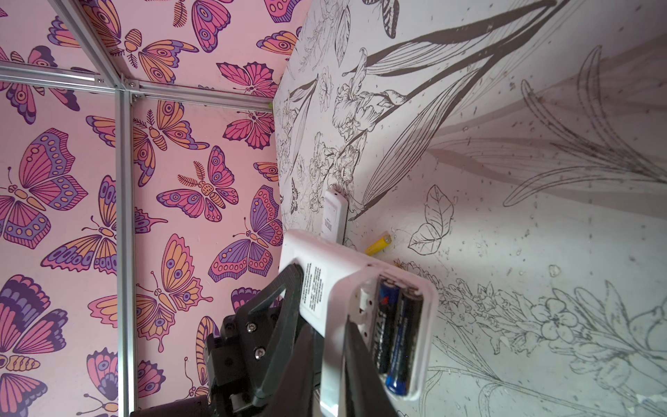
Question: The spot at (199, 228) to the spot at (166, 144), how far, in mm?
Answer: Around 240 millimetres, point to point.

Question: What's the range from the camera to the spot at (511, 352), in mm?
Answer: About 155 millimetres from the camera.

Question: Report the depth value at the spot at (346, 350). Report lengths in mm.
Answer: Its depth is about 80 millimetres.

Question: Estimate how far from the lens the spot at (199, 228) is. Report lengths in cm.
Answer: Around 66.5 centimetres.

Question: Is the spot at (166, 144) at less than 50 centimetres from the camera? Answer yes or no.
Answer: no

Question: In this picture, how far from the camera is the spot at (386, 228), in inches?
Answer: Maybe 10.5 inches.

